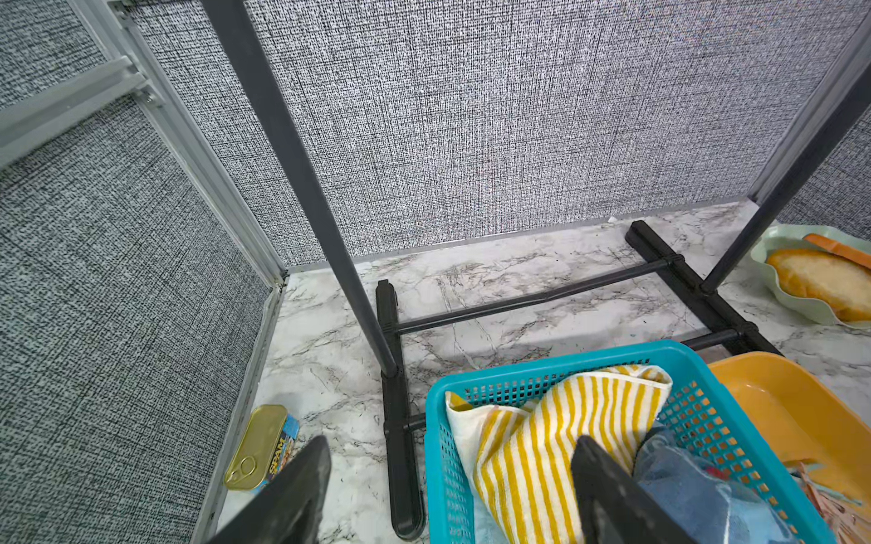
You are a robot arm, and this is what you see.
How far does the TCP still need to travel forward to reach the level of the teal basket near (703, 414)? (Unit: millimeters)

190 mm

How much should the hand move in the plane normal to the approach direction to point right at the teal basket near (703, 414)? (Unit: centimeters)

30.6 cm right / 21.1 cm down

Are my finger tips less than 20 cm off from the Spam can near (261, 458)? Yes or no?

no

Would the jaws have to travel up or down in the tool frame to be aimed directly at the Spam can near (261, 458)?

down

